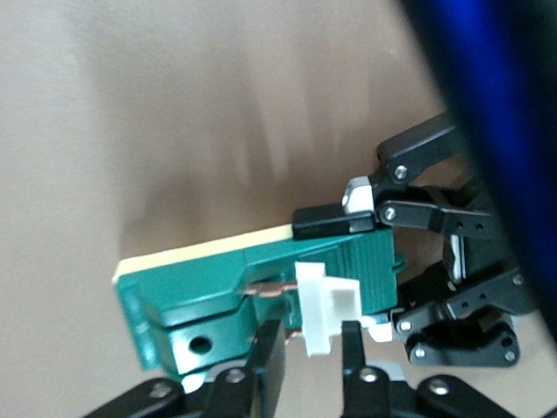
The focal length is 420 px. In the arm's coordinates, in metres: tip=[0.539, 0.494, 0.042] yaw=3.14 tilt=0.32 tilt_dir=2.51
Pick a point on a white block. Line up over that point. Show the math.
White block: at (328, 309)
Spot straight below the gripper: (309, 341)
Offset right in the picture ≈ 0.009 m
Offset up in the picture ≈ 0.012 m
Picture right, in the arm's axes = (cos(yaw), sin(yaw)) = (cos(3.14), sin(3.14)) = (-1.000, 0.002)
Picture up, in the arm's axes = (-sin(yaw), cos(yaw)) = (-0.002, -1.000)
Move = offset right × picture right + offset up × picture up = 0.009 × (-1.000, 0.002) + 0.012 × (-0.002, -1.000) = (-0.009, -0.012) m
Goal = tip + move = (0.539, 0.494) + (-0.009, -0.012) = (0.530, 0.482) m
Length of the move = √((-0.009)² + (-0.012)²) = 0.015 m
Lined up before the move (within 0.02 m)? 0.015 < 0.02, so yes
